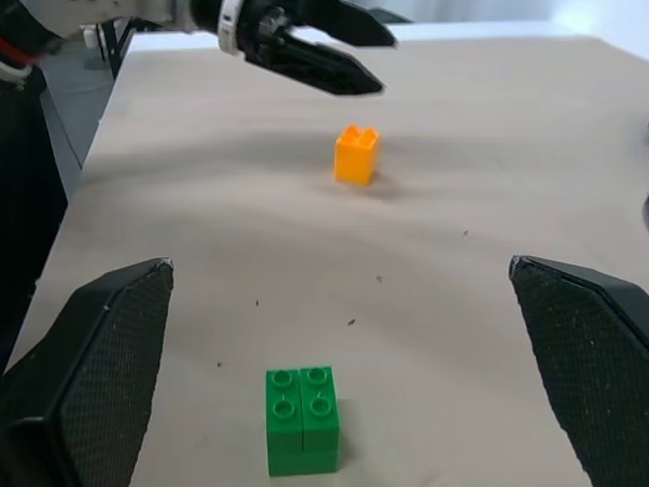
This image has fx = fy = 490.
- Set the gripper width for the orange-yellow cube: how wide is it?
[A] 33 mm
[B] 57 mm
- A
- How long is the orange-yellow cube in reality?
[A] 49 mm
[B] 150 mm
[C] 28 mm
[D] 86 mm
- A
